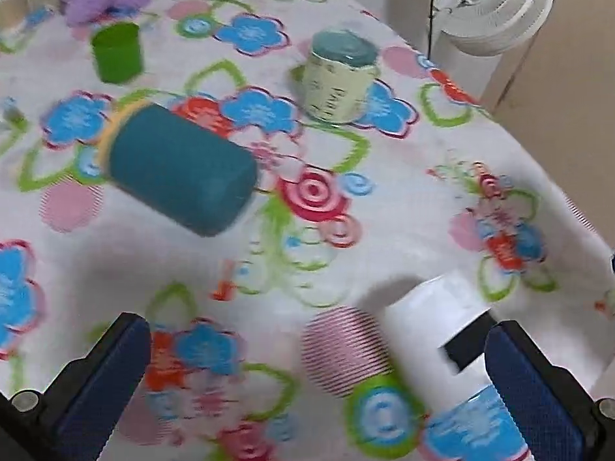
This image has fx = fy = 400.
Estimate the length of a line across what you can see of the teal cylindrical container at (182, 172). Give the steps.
Physical span: about 6.6 cm
Edges: (153, 208), (199, 124)
Span in the image = sqrt((199 - 153)^2 + (208 - 124)^2) = 96 px
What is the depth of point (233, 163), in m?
0.256
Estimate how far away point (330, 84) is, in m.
0.322
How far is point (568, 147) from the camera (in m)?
1.151
